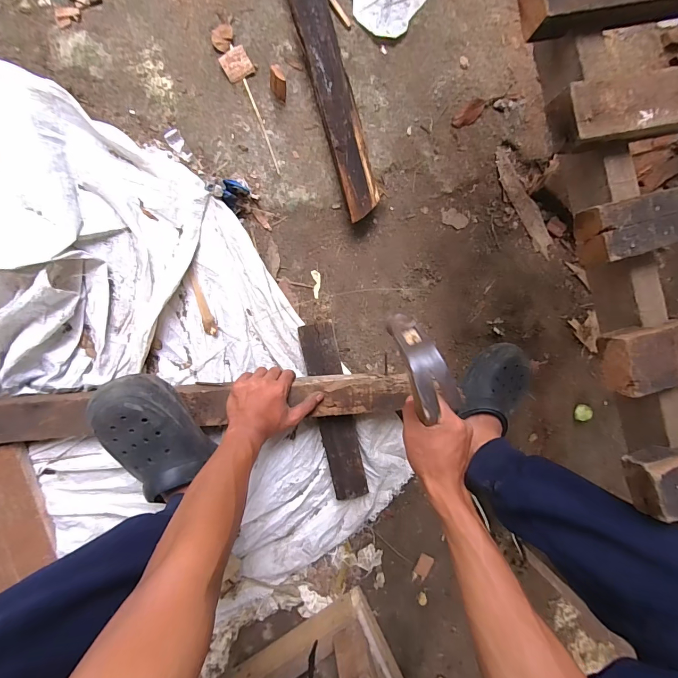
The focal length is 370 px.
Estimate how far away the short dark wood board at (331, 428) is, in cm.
64.2
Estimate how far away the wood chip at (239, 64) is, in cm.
61.1
